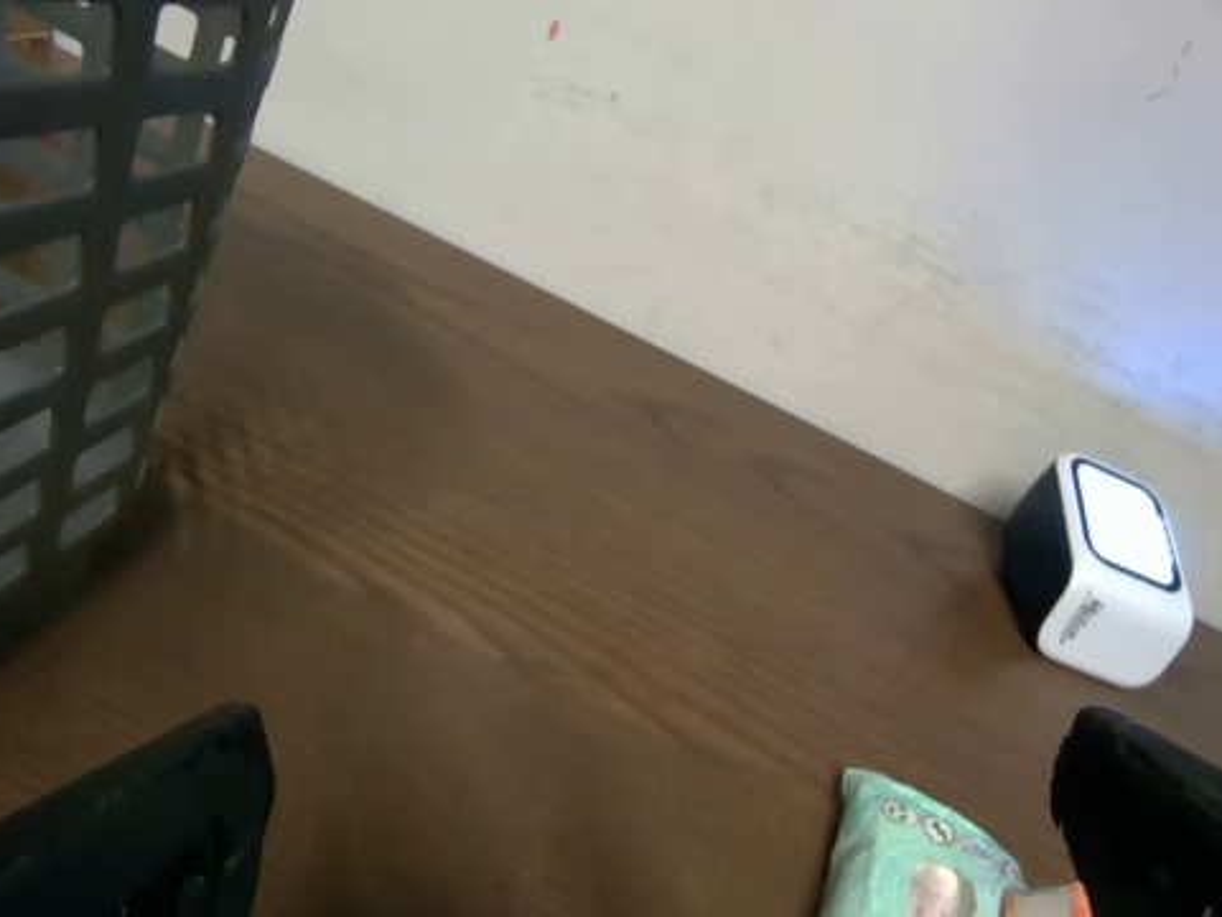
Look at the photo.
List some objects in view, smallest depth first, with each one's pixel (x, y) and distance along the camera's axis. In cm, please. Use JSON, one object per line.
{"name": "green snack packet", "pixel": [899, 852], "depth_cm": 28.8}
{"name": "black and white cube", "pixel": [1093, 574], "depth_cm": 46.5}

